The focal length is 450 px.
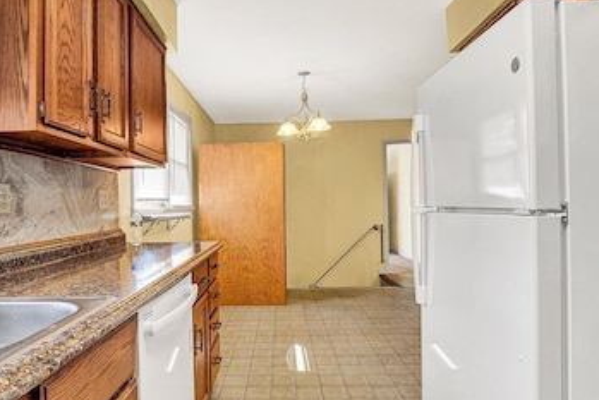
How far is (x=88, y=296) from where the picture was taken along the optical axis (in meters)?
1.11

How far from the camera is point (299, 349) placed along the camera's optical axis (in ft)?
11.7

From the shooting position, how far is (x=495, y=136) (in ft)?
4.66

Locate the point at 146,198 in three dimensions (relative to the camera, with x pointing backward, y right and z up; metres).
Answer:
(-3.45, -1.22, 0.01)

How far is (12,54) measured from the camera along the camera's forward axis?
123 centimetres

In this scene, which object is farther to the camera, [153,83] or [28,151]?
[153,83]

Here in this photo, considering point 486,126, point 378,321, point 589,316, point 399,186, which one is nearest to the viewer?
point 589,316

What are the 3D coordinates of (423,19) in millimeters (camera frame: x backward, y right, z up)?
(-3200, 827, 1225)

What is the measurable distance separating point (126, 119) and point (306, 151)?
442 cm

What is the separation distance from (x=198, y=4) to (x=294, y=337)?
2724mm

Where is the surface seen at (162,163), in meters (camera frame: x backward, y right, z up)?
(-2.58, -0.81, 0.21)

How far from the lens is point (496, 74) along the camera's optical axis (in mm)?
1404

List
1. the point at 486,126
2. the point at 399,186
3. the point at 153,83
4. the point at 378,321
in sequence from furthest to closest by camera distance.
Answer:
the point at 399,186 > the point at 378,321 > the point at 153,83 > the point at 486,126

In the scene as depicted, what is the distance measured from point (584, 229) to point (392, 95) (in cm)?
412

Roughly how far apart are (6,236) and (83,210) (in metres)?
0.68

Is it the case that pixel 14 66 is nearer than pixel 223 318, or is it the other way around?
pixel 14 66

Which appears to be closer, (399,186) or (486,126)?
(486,126)

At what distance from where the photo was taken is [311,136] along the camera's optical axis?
576 centimetres

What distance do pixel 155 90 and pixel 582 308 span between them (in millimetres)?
2121

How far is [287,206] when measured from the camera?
6.30 m

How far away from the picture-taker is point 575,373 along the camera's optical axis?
1.20 metres

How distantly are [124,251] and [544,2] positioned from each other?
81.1 inches

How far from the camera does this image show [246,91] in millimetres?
4817
